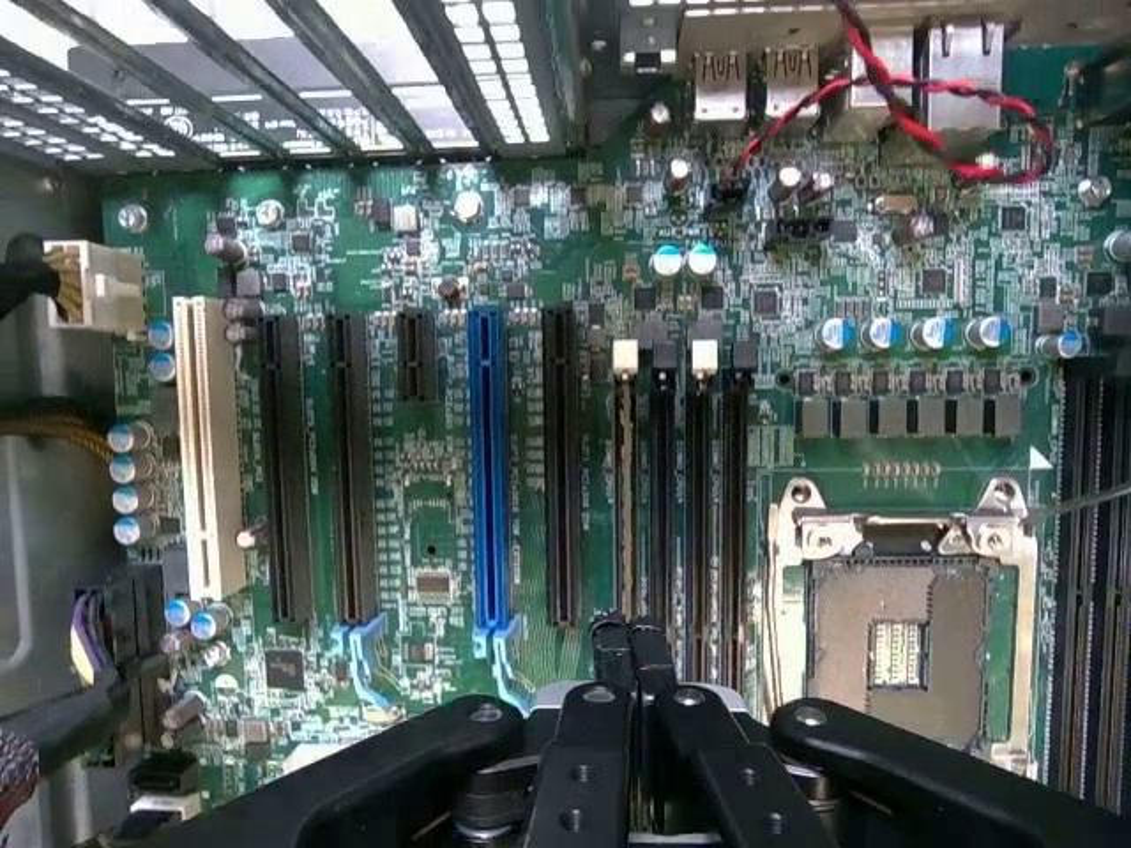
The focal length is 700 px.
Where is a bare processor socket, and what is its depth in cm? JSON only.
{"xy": [903, 620], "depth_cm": 19.7}
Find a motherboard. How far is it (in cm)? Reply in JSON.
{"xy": [440, 230], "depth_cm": 19.8}
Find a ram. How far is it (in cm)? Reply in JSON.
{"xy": [621, 497], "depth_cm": 19.9}
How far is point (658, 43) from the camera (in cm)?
16.4
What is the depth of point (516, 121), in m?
0.167
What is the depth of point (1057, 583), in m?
0.194
